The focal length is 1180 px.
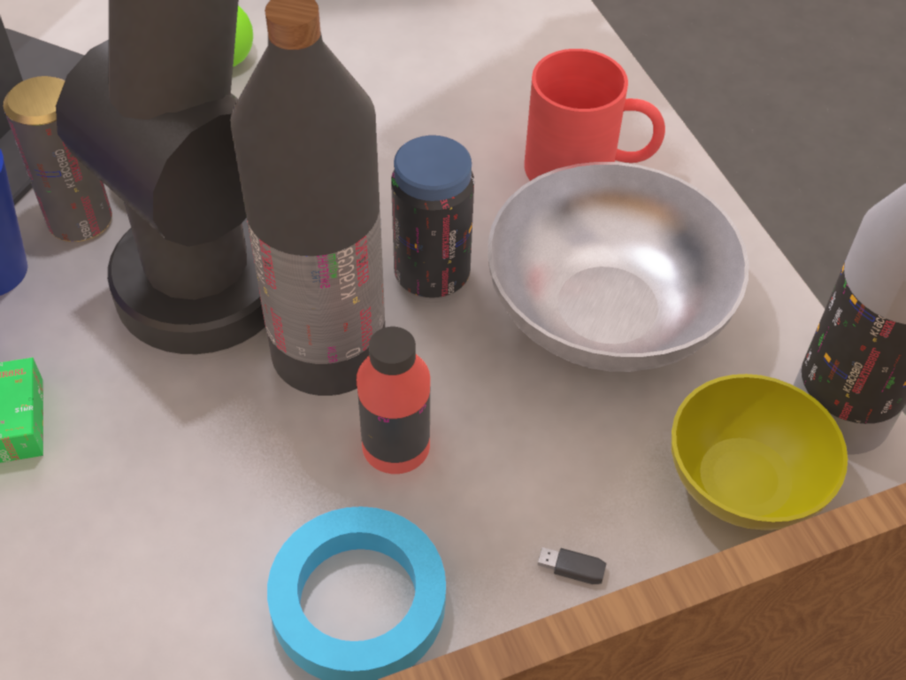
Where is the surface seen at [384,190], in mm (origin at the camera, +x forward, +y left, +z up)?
(1006, 58, 127)

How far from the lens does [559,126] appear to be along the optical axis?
0.944m

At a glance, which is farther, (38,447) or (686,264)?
(686,264)

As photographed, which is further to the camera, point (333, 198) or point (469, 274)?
point (469, 274)

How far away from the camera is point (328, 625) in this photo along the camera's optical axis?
2.506 ft

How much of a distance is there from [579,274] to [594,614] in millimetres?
436

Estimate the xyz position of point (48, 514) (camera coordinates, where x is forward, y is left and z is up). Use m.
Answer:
(0.810, 0.278, -0.120)

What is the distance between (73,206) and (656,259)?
0.464m

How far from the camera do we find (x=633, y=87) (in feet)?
3.589

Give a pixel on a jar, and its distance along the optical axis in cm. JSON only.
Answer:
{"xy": [432, 215], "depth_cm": 85.3}

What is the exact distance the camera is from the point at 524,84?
1.094 meters

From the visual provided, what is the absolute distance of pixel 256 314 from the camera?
888 millimetres

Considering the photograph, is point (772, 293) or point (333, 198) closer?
point (333, 198)

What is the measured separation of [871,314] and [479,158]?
404 mm

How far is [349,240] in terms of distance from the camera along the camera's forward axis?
2.469 feet

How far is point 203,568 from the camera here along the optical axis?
30.98 inches

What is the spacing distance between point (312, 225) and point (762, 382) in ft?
1.114

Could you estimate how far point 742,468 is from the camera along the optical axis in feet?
2.747
